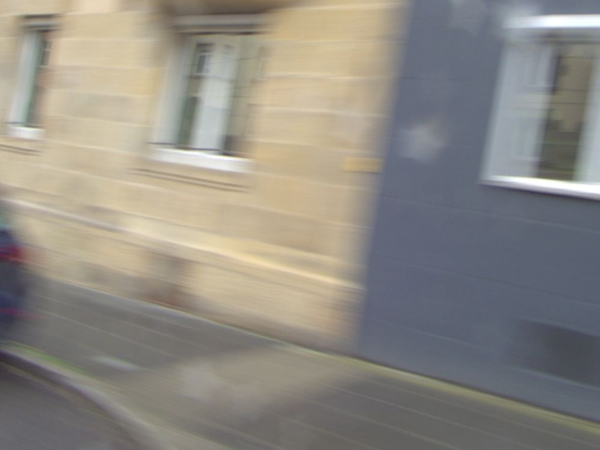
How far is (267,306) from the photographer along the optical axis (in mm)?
7210

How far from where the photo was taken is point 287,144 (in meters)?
7.32

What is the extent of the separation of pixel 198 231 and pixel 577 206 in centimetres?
439

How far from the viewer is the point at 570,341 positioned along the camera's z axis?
5.65 meters

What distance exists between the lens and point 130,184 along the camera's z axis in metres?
8.67

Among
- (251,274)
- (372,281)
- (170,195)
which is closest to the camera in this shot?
(372,281)

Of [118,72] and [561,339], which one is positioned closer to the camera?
[561,339]

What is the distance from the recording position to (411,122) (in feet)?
21.4

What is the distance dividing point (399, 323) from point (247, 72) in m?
6.90

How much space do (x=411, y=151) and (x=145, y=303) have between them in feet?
13.1

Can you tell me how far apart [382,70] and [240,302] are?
9.83ft

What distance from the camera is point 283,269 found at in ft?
23.6

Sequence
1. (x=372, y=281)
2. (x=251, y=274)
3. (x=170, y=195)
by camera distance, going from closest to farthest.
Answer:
1. (x=372, y=281)
2. (x=251, y=274)
3. (x=170, y=195)

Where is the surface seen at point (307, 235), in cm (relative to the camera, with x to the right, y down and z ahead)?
(8, 11, 707)

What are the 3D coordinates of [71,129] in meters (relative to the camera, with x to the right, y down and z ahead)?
(-3.42, -1.38, 9.46)

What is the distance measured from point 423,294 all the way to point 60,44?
22.7 feet

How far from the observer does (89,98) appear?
931 centimetres

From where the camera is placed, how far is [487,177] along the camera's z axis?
19.8ft

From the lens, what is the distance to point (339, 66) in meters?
7.04

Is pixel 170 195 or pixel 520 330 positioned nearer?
pixel 520 330

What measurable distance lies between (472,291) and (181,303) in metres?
3.70

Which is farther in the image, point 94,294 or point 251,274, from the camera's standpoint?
point 94,294

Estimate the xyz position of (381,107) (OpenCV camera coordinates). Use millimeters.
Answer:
(863, -1205, 6717)
